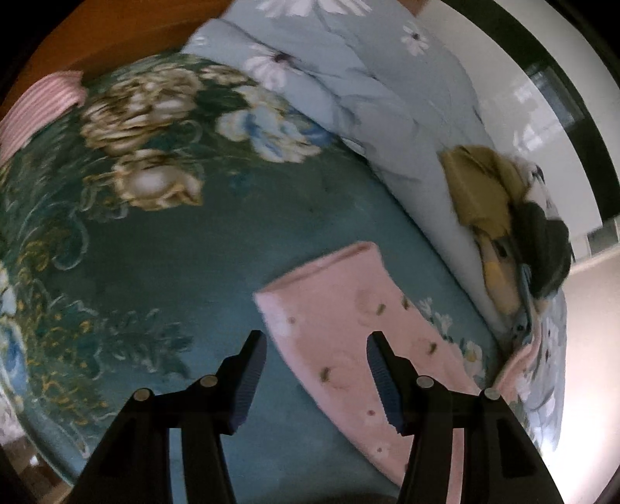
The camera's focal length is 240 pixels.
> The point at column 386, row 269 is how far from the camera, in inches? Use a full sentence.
The point at column 386, row 269 is at a depth of 12.2 inches.
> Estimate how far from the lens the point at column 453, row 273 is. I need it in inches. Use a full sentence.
From the viewpoint of this photo, the point at column 453, row 273 is 14.2 inches away.
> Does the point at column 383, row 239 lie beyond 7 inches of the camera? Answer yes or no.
yes
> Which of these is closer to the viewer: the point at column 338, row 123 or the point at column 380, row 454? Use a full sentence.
Between the point at column 338, row 123 and the point at column 380, row 454, the one more in the foreground is the point at column 380, row 454.
